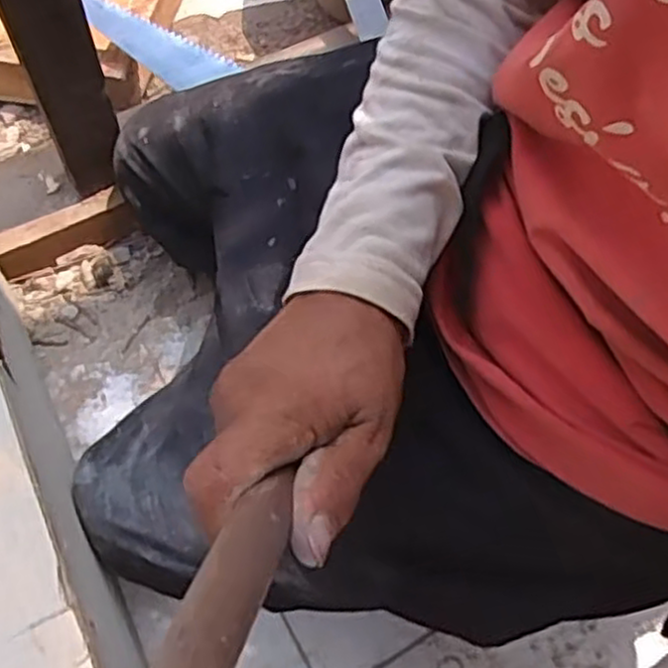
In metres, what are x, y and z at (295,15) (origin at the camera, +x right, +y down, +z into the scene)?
(-0.052, -0.434, 0.961)

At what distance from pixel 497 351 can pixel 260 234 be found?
0.224 metres

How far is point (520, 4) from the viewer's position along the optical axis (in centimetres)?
37.8

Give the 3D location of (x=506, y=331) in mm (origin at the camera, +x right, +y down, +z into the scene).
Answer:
(82, -4, 381)

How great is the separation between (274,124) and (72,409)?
0.332m

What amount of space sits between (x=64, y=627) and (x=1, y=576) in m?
0.045

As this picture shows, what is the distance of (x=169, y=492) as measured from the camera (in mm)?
493

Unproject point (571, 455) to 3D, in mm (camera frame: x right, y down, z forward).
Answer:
(108, 53, 380)

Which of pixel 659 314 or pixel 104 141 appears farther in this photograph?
pixel 104 141

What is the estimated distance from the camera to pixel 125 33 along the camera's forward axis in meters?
0.756

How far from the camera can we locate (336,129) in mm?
543

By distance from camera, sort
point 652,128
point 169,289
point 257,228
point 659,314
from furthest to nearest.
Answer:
point 169,289, point 257,228, point 659,314, point 652,128

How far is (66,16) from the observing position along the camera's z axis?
548 millimetres

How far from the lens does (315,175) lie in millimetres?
544

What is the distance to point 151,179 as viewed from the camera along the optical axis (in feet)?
2.056

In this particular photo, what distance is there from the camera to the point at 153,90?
0.874m

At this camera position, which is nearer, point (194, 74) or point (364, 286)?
point (364, 286)

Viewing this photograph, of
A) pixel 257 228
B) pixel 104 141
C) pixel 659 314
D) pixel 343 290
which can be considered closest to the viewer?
pixel 659 314

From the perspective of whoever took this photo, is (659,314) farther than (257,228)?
No

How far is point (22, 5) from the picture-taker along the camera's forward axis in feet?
1.705

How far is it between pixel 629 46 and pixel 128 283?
58.6 centimetres

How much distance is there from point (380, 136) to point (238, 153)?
217 mm

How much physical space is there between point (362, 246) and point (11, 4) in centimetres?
37.2
